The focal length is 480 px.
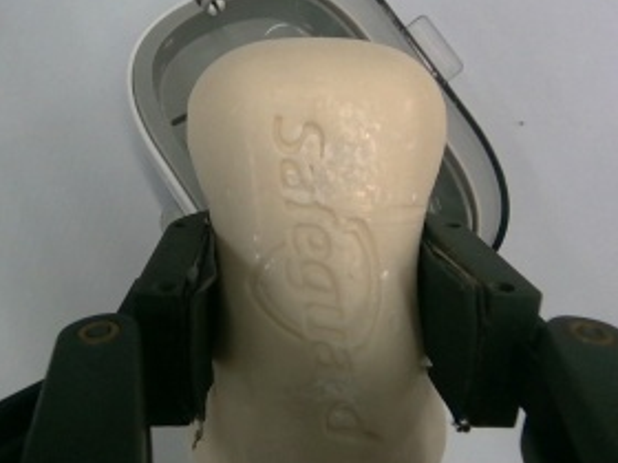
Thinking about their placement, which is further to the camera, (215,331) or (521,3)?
(521,3)

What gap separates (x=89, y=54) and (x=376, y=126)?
0.545ft

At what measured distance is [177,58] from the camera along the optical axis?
153 mm

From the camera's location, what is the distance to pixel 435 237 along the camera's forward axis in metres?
0.091

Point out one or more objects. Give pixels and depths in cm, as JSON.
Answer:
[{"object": "white oval soap dish", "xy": [160, 80], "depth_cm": 14.7}]

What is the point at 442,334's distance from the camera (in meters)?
0.083

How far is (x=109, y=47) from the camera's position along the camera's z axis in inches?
7.76

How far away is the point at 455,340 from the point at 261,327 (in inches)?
1.25

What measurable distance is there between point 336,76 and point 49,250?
0.155 meters

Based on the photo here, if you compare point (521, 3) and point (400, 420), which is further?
point (521, 3)

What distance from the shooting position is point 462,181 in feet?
0.525

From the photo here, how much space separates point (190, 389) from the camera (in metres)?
0.073

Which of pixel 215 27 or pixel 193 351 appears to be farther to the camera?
pixel 215 27

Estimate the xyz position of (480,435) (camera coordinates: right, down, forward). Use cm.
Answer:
(6.5, 7.8, 19.0)

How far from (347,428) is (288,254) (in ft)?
0.103

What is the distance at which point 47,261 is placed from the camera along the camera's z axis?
186 mm

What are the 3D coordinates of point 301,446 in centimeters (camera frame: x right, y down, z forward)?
(-0.1, 3.7, 8.3)

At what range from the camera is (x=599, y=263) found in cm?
20.3
